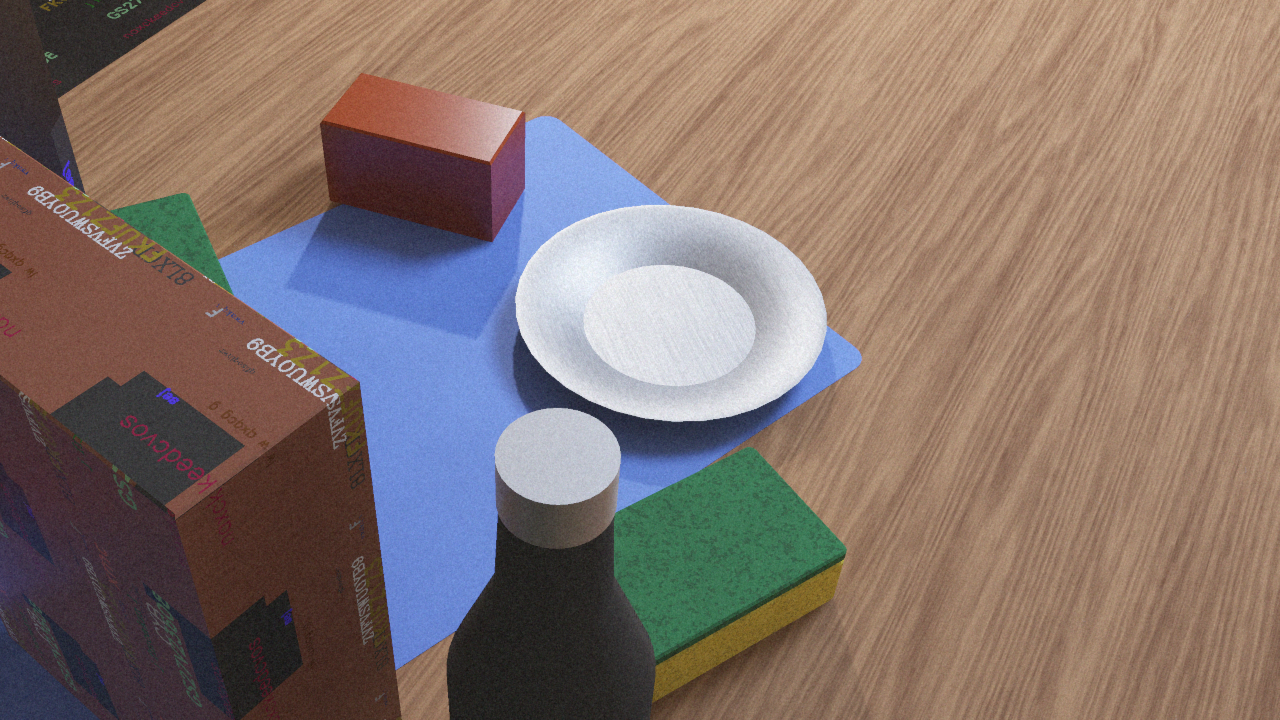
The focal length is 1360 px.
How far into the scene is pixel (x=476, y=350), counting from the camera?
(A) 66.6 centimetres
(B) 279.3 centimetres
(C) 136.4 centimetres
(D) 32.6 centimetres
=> A
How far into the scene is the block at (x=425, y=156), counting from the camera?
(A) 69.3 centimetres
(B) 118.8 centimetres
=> A
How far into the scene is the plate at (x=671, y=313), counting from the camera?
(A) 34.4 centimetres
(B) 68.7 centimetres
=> B
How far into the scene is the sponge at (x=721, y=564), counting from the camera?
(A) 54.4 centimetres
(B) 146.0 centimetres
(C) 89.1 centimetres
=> A
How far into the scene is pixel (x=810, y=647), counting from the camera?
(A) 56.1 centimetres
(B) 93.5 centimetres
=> A
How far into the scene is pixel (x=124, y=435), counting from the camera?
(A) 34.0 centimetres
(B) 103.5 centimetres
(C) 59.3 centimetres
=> A
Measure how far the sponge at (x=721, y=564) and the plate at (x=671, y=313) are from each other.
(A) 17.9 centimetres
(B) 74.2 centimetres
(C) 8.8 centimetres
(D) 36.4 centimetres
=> A
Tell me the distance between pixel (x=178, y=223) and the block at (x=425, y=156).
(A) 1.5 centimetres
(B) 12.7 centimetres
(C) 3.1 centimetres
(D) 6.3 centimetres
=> B
